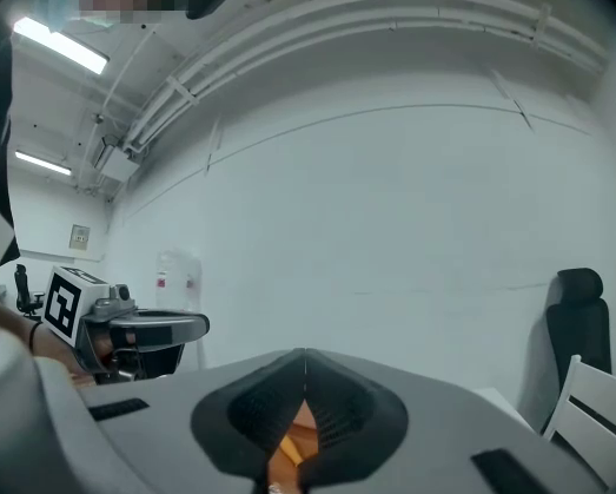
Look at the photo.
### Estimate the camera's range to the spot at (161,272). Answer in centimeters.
98.2 centimeters

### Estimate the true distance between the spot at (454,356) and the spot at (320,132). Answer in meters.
1.383 meters

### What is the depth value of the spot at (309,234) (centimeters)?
91.3 centimeters

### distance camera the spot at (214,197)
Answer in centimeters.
125.7 centimeters

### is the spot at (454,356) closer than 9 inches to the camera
Nope

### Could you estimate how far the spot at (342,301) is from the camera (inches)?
31.0 inches

